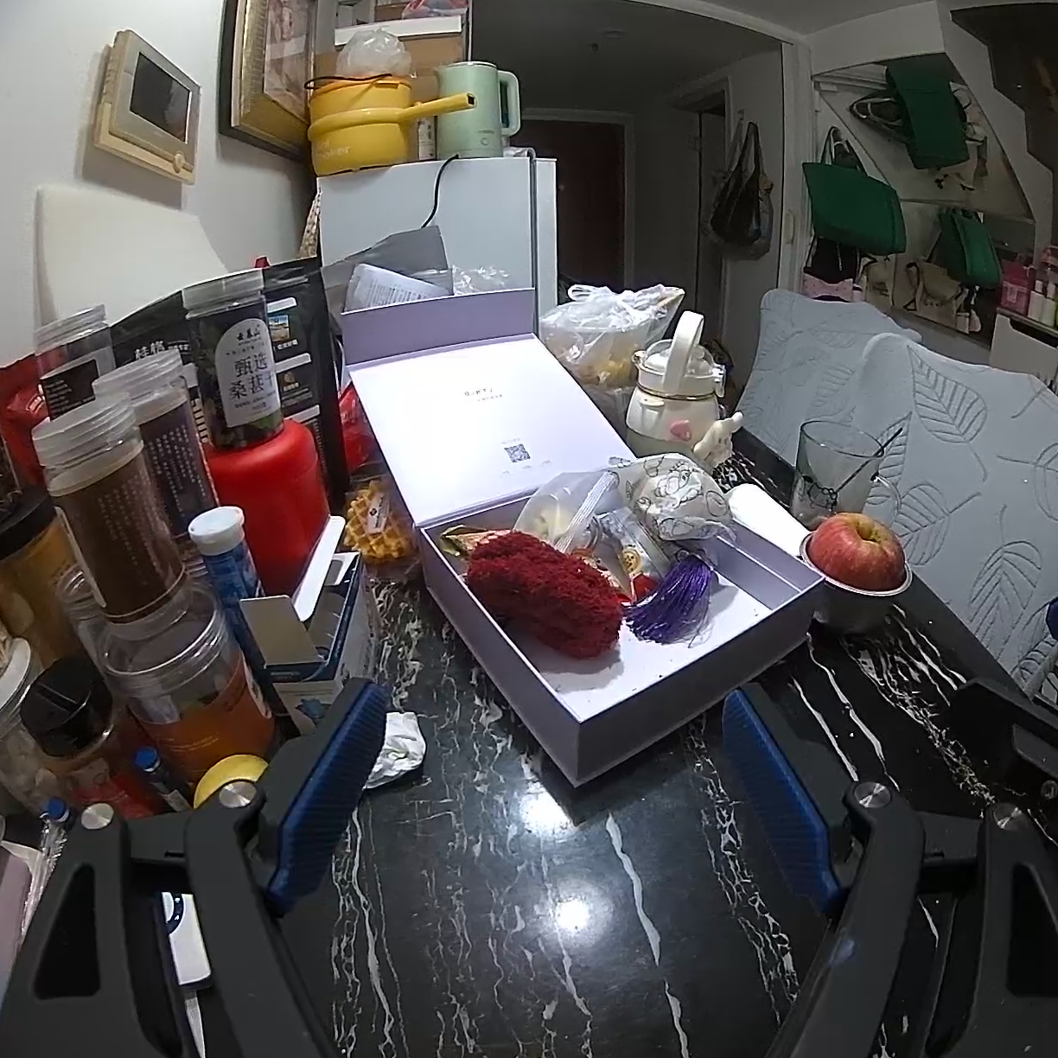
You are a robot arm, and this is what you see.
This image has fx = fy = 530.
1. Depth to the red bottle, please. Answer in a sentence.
From where the picture was taken, the red bottle is about 31.6 cm away.
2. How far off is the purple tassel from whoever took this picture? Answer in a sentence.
The camera sees the purple tassel at a depth of 37.5 cm.
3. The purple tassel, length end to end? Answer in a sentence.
The maximum extent of the purple tassel is roughly 7.6 cm.
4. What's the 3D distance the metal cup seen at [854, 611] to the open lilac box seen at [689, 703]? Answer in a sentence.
The distance from the metal cup to the open lilac box is 15.6 cm.
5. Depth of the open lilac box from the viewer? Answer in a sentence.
In camera coordinates, the open lilac box has a depth of 30.3 cm.
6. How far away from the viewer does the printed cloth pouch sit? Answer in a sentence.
The picture puts the printed cloth pouch at a depth of 38.8 cm.
